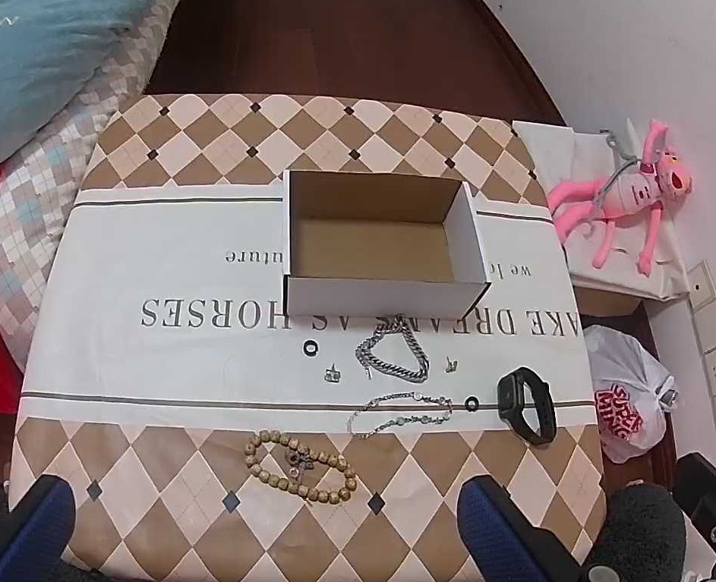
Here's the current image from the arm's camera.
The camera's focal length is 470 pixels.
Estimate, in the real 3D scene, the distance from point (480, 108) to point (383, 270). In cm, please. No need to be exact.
112 cm
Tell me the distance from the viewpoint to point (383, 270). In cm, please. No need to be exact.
46 cm
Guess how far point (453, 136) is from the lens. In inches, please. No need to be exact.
23 in
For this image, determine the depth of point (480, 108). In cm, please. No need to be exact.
136 cm
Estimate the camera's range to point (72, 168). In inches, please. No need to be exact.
19 in
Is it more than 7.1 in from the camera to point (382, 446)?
yep
